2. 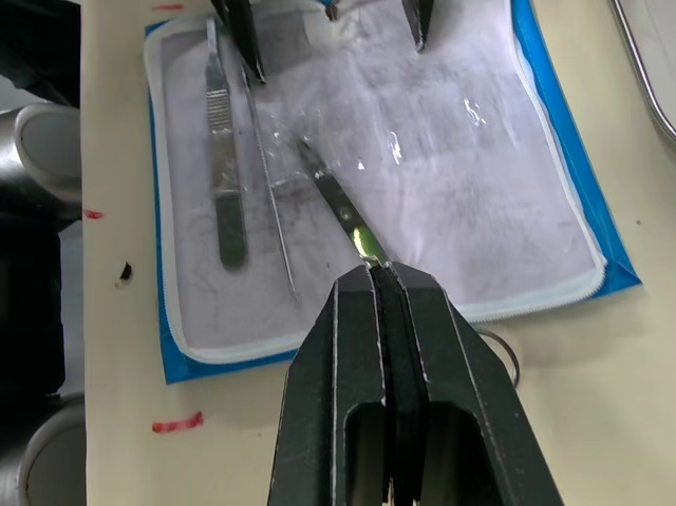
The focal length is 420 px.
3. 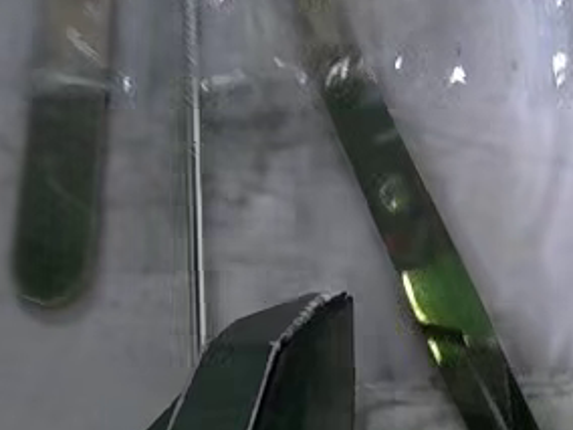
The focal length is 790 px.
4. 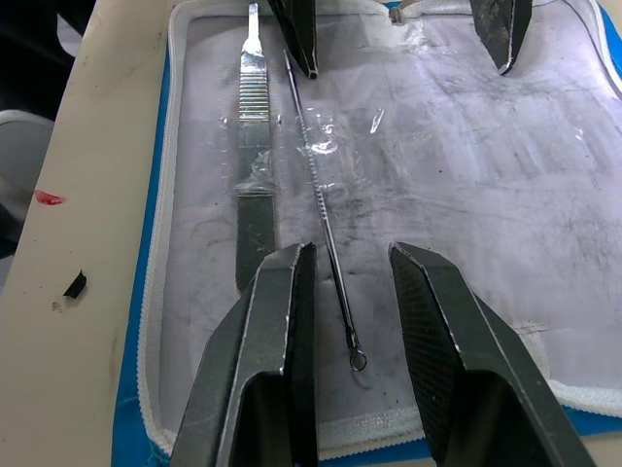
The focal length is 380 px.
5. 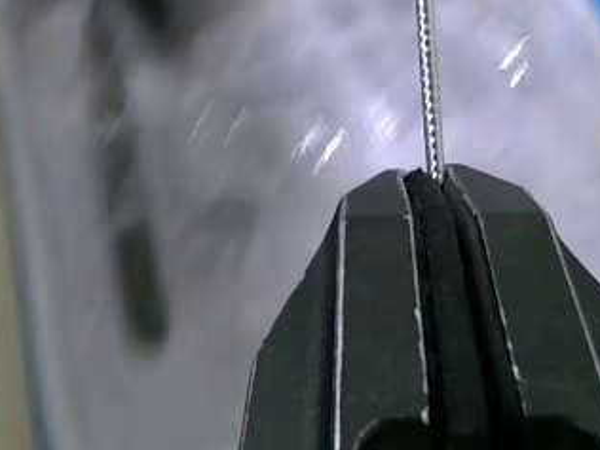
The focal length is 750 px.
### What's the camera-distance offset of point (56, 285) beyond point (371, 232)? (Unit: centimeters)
~14.0cm

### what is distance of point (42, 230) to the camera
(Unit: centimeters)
~21.8cm

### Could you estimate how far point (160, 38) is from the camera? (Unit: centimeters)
~22.4cm

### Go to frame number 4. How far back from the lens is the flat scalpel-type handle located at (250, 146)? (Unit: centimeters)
~12.4cm

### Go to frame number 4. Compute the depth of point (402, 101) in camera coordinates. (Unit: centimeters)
~13.9cm

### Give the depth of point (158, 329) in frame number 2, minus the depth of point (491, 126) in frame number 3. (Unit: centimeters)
5.0cm

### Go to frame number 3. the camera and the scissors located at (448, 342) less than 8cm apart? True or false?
false

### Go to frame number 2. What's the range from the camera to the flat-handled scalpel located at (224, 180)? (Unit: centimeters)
~17.7cm

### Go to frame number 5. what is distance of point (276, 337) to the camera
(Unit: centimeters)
~6.7cm

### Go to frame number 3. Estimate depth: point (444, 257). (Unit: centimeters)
~11.1cm

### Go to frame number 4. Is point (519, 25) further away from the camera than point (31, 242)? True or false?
true

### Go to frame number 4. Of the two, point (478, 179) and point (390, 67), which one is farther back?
point (390, 67)

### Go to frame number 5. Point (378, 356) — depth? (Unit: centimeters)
~6.2cm

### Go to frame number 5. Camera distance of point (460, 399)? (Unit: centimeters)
~6.3cm

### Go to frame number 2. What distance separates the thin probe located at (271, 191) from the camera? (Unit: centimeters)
~17.5cm

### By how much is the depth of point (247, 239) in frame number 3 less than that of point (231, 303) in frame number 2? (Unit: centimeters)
4.8cm

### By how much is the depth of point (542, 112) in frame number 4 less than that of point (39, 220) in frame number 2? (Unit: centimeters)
17.3cm

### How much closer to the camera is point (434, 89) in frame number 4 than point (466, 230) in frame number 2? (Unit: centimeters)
2.4cm

